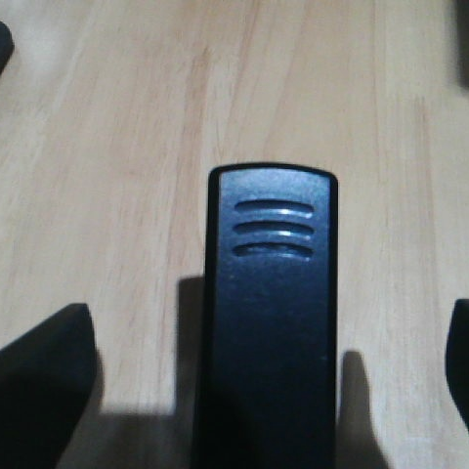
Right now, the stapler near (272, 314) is 13 millimeters from the gripper tips.
